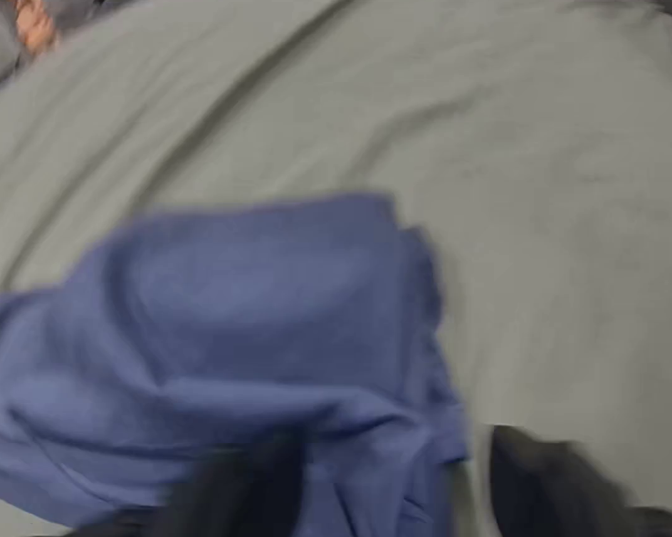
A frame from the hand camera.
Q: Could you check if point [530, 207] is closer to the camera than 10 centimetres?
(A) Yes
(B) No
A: B
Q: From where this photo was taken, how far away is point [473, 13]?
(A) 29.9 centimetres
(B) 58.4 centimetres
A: A
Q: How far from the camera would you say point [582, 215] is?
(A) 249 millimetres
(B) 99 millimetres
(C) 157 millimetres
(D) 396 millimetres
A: C
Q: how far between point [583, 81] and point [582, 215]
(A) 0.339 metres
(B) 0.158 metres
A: B
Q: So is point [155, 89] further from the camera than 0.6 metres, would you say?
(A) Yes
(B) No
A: B
